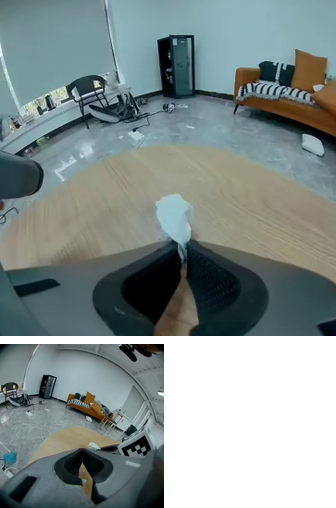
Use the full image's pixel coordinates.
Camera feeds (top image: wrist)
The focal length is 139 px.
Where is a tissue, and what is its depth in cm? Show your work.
Position in the image: (174, 216)
Edge pixels: (161, 228), (191, 228)
Span in the image = 191 - 161 = 30 px
Physical span: about 2.4 cm
Distance from the camera = focal length * physical span / span in the image = 139 * 2.4 / 30 = 11.1 cm
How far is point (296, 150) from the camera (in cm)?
95.2
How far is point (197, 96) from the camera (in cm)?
226.4
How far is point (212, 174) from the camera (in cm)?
17.6
